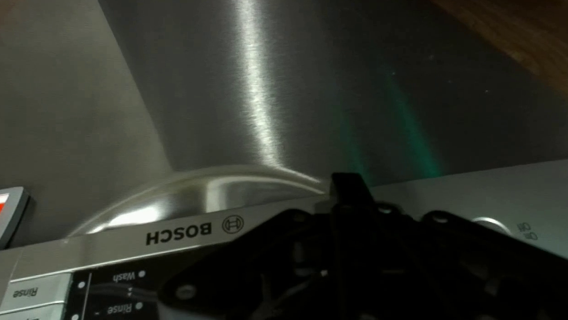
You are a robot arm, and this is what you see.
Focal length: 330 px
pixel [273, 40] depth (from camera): 38 cm
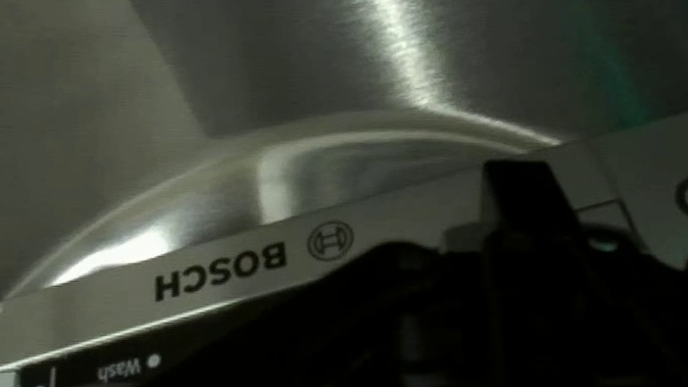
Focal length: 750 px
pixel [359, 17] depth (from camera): 27 cm
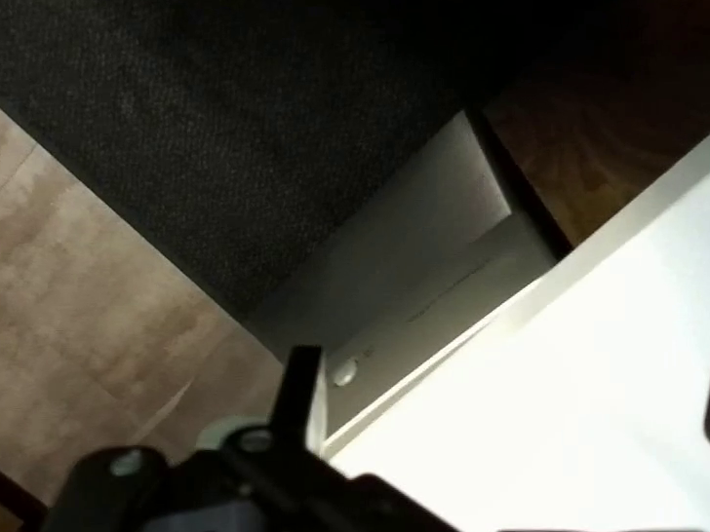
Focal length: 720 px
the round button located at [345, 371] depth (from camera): 45 cm
